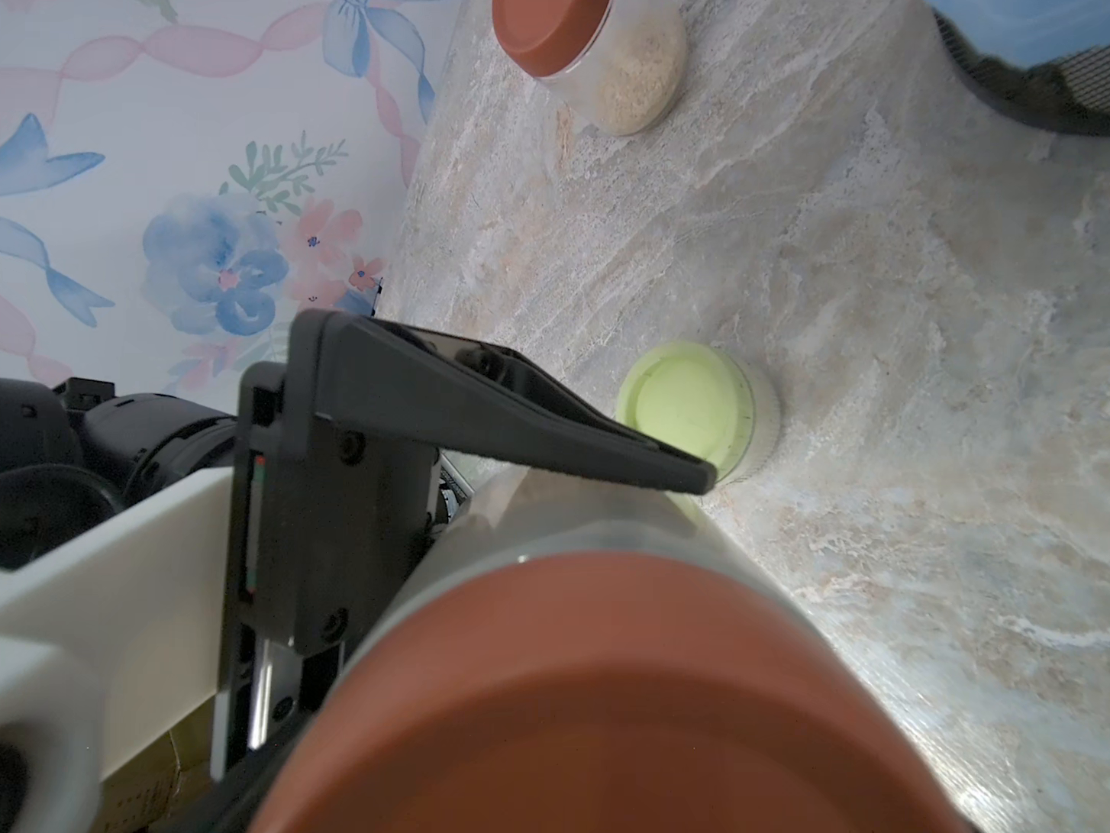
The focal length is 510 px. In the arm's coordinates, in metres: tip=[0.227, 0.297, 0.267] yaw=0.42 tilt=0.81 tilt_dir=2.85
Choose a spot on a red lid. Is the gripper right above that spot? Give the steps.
Red lid: pixel (547, 23)
Spot straight below the gripper: (860, 555)
Offset right in the picture: about -0.137 m
Offset up in the picture: about 0.286 m
Picture right, in the arm's axes = (cos(yaw), sin(yaw)) = (cos(0.42), sin(0.42)) = (0.913, 0.408)
Picture up, in the arm's axes = (-sin(yaw), cos(yaw)) = (-0.408, 0.913)
Move = offset right * picture right + offset up * picture up = -0.137 * (0.913, 0.408) + 0.286 * (-0.408, 0.913) = (-0.242, 0.205) m
Goal = tip + move = (0.227, 0.297) + (-0.242, 0.205) = (-0.015, 0.502) m
Distance to move = sqrt((-0.242)^2 + 0.205^2) = 0.317 m
Lined up (within 0.02 m)? 0.317 >= 0.02, so no
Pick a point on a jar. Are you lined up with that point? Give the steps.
Jar: pixel (598, 42)
Spot straight below the gripper: (860, 555)
Offset right in the picture: about -0.123 m
Offset up in the picture: about 0.287 m
Picture right, in the arm's axes = (cos(yaw), sin(yaw)) = (cos(0.42), sin(0.42)) = (0.913, 0.408)
Picture up, in the arm's axes = (-sin(yaw), cos(yaw)) = (-0.408, 0.913)
Move = offset right * picture right + offset up * picture up = -0.123 * (0.913, 0.408) + 0.287 * (-0.408, 0.913) = (-0.229, 0.212) m
Goal = tip + move = (0.227, 0.297) + (-0.229, 0.212) = (-0.002, 0.509) m
Distance to move = sqrt((-0.229)^2 + 0.212^2) = 0.312 m
Lined up (within 0.02 m)? 0.312 >= 0.02, so no
